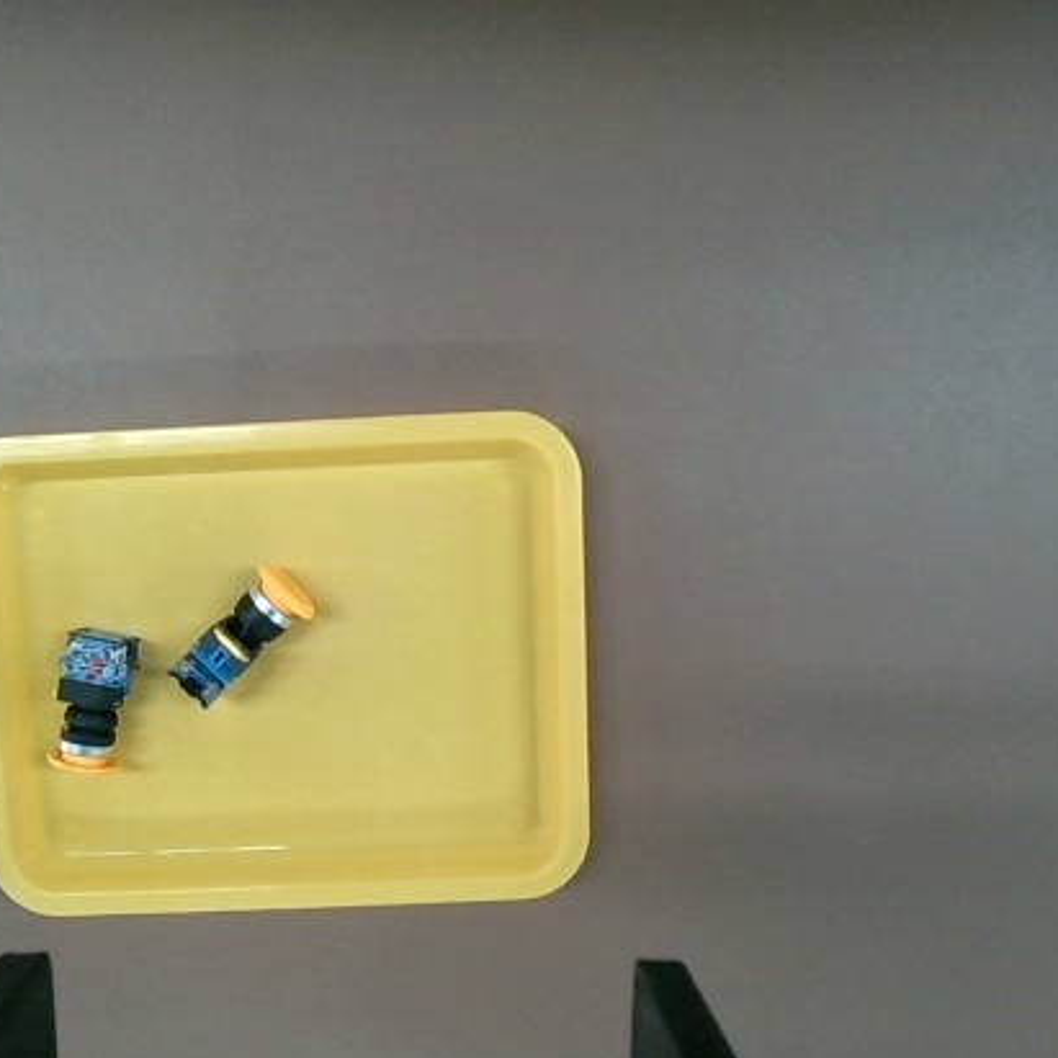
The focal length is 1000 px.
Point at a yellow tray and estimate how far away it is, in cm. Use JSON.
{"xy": [441, 670], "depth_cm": 55.7}
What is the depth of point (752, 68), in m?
0.51
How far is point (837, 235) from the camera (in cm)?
51.8
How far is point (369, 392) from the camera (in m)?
0.54
